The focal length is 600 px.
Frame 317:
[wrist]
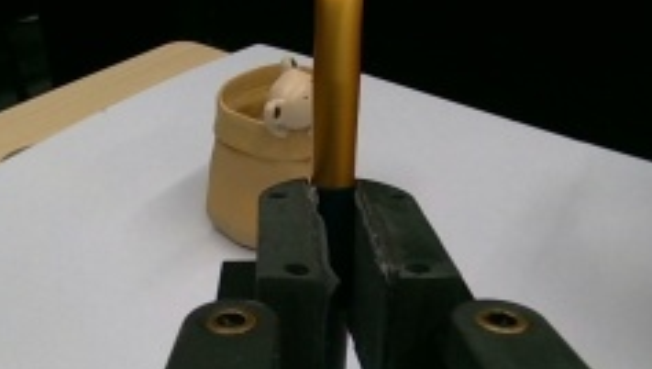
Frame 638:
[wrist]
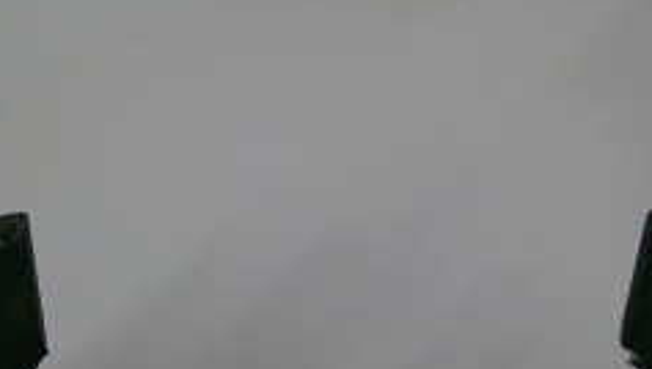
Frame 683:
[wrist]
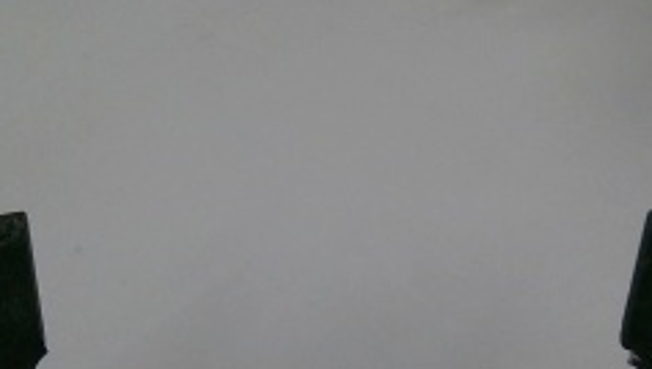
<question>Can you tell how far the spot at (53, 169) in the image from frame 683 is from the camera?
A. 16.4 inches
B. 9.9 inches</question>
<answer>B.</answer>
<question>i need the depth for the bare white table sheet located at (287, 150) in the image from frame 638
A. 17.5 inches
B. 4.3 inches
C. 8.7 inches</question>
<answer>C.</answer>
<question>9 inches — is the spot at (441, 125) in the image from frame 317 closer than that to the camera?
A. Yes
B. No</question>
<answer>B.</answer>
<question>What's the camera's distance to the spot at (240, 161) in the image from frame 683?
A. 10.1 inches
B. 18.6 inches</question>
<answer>A.</answer>
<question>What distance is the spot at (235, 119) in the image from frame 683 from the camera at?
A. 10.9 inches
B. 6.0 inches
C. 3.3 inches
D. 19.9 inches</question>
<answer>A.</answer>
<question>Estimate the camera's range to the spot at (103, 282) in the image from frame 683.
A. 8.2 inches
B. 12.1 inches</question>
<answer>A.</answer>
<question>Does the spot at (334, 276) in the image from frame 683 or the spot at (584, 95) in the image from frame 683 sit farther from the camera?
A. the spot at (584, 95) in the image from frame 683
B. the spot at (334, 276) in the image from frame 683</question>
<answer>A.</answer>
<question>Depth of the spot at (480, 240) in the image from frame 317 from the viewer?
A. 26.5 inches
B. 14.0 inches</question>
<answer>B.</answer>
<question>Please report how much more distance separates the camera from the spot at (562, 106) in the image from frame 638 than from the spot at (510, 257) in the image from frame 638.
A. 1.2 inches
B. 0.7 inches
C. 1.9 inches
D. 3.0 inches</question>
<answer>C.</answer>
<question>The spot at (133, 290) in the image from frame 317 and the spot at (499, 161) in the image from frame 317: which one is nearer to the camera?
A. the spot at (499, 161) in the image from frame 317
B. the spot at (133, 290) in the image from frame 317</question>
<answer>B.</answer>
